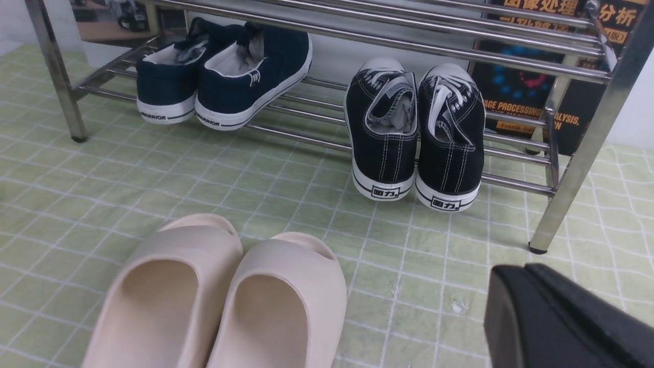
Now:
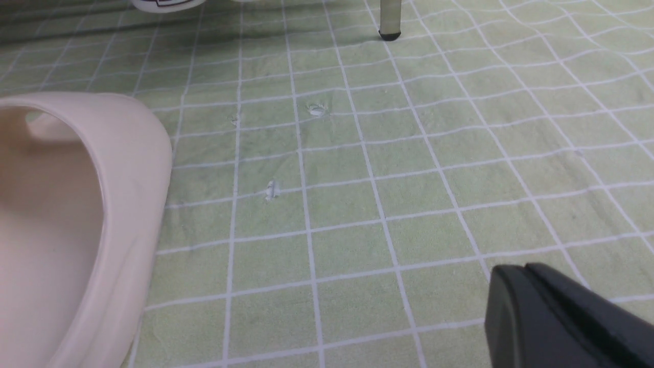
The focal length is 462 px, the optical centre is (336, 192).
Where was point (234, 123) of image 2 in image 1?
[392, 292]
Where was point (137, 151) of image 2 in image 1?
[330, 316]
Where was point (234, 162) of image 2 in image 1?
[385, 333]
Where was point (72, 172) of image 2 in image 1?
[280, 303]
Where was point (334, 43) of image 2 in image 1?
[487, 237]
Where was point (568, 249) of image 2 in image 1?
out of view
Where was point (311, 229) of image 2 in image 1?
out of view
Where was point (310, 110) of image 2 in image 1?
[453, 305]
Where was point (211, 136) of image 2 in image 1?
[374, 299]
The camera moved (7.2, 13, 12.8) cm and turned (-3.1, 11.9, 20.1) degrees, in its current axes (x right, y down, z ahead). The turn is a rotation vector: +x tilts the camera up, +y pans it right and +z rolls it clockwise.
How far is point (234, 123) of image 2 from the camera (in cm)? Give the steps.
Same point in image 1: (392, 292)
Lens distortion: small
With the camera's turn undone = (392, 292) rotated by (3.1, -11.9, -20.1) degrees = (324, 257)
Disparity in y = 257 - 123 = 134 px
Pixels from centre = 257 - 192 = 65 px
Depth = (focal length * move down - pixels from centre * move ahead) / disparity = (462 * 13 - 65 * 12.8) / 134 = (6006 - 832) / 134 = 5174 / 134 = 38.6 cm
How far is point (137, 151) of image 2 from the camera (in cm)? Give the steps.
Same point in image 1: (330, 316)
Lens distortion: small
With the camera's turn undone = (330, 316) rotated by (3.1, -11.9, -20.1) degrees = (274, 303)
Disparity in y = 303 - 151 = 152 px
Pixels from centre = 303 - 192 = 111 px
Depth = (focal length * move down - pixels from centre * move ahead) / disparity = (462 * 13 - 111 * 12.8) / 152 = (6006 - 1420.8) / 152 = 4585.2 / 152 = 30.2 cm
